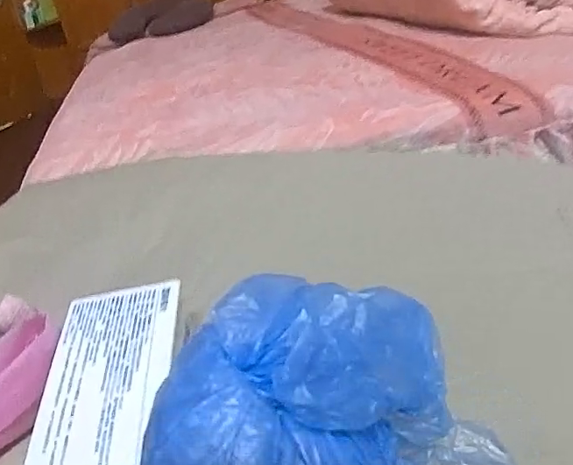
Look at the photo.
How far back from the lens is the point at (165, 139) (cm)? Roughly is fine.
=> 69 centimetres
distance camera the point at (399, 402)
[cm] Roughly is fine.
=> 10 centimetres
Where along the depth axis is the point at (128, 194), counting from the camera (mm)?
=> 413 millimetres
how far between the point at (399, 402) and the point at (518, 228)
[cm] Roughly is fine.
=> 22 centimetres
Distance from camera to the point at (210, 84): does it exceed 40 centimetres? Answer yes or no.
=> yes
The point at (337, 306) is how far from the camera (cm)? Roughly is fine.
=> 10 centimetres
